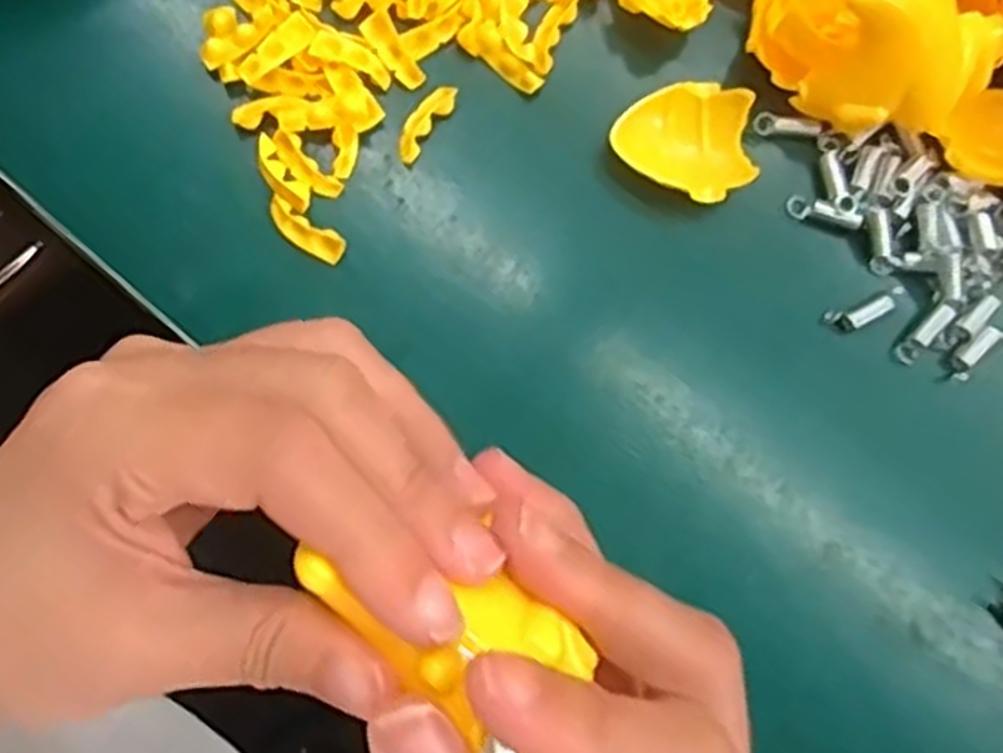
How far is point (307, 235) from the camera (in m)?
0.317
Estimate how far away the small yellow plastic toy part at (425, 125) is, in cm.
32.9
